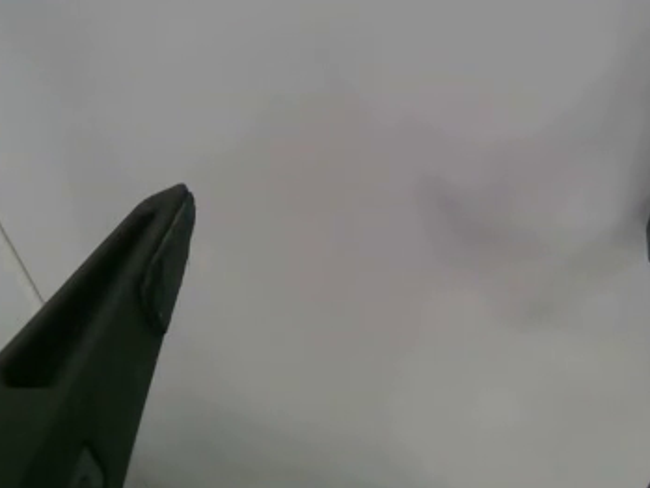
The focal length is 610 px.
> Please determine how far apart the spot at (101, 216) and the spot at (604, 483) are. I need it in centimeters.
30.5 cm
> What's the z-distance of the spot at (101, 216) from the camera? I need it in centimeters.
33.9 cm
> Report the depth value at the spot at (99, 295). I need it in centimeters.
9.7 cm
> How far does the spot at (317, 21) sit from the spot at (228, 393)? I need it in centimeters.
27.8 cm
